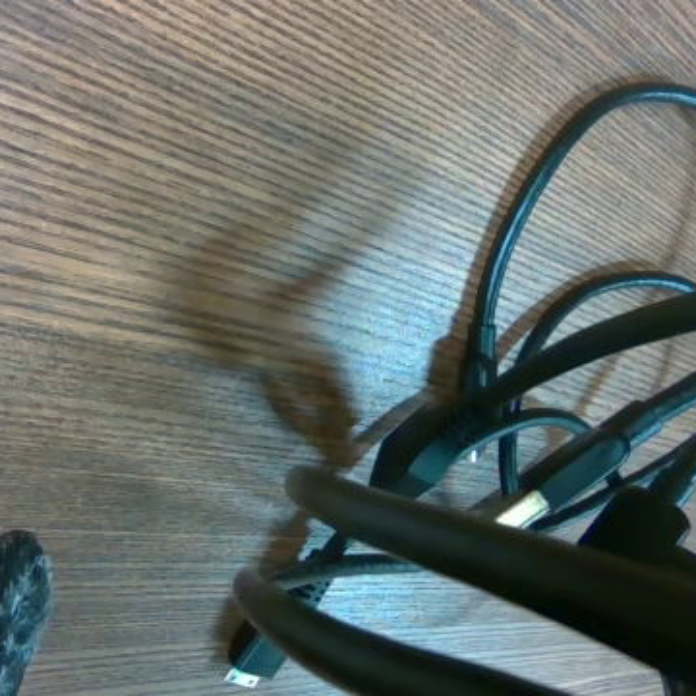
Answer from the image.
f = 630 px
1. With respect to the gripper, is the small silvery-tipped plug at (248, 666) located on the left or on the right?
left
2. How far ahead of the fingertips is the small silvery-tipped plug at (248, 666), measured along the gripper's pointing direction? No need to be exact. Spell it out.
forty-eight millimetres
